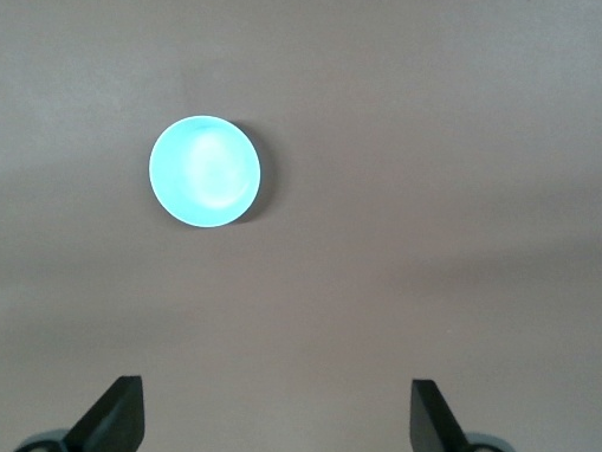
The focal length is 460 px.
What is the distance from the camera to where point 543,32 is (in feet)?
1.582

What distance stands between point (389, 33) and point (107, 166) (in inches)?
14.01

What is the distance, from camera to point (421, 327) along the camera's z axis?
56.2 cm

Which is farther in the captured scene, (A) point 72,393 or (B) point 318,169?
(A) point 72,393

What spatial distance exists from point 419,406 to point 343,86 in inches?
16.77

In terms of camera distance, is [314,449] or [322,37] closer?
[322,37]

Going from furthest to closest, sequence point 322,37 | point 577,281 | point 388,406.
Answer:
point 388,406 > point 577,281 > point 322,37

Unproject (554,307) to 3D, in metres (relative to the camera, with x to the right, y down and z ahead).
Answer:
(0.308, 0.099, 0.547)

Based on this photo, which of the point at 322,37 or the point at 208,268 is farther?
the point at 208,268

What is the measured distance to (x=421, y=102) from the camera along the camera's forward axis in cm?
50.5

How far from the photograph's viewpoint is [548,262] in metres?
0.535

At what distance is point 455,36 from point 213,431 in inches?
22.42

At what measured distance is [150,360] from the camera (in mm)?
592

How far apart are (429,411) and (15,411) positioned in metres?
0.677

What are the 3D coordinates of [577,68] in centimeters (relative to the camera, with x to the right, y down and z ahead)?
(30.2, -17.3, 48.8)

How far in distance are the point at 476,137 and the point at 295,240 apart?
23.8 cm

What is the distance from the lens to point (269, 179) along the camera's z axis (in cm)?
53.4

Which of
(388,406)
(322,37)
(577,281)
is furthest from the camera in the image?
(388,406)

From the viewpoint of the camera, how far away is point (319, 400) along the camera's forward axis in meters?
0.591

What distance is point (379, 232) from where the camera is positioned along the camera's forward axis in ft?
1.770

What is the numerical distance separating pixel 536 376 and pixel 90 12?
0.682 metres

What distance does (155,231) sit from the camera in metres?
0.555

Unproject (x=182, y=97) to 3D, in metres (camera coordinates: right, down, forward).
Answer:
(-0.134, -0.145, 0.519)
